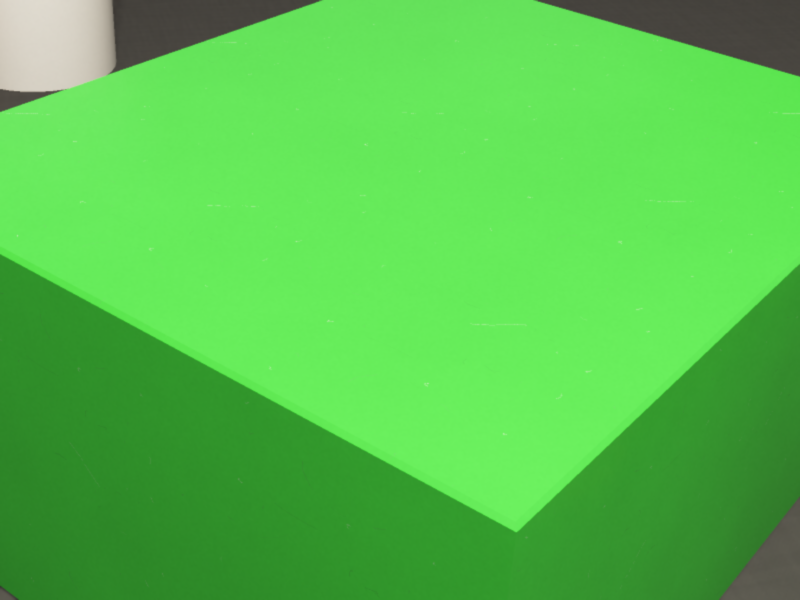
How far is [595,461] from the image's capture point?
0.577ft

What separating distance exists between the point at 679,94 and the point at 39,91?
28.8 centimetres

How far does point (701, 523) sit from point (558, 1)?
1.390 feet

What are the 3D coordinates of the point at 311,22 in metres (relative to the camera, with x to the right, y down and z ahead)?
(-0.022, -0.069, 0.315)

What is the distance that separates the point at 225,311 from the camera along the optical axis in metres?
0.200

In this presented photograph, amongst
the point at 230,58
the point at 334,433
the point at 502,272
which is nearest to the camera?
the point at 334,433

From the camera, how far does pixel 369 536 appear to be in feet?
0.593

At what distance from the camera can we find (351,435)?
0.575 feet

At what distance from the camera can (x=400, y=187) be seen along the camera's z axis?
24.1 centimetres

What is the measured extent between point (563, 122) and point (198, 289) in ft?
0.333

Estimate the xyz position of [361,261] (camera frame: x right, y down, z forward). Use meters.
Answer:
(-0.007, -0.007, 0.216)

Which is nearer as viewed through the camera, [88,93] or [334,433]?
[334,433]

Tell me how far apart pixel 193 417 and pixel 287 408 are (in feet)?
0.074

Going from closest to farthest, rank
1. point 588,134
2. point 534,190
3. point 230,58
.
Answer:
point 534,190
point 588,134
point 230,58

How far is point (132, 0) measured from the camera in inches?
22.97

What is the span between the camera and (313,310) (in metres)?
0.202

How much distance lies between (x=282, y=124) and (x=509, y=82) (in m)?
0.058

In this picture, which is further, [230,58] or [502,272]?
[230,58]

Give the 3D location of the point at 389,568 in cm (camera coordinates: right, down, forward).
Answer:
(-0.2, 3.9, 18.1)

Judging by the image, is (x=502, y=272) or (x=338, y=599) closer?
(x=338, y=599)

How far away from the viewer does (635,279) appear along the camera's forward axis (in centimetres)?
21.6

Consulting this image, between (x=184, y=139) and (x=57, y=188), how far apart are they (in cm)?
3.1

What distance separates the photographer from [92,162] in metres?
0.242
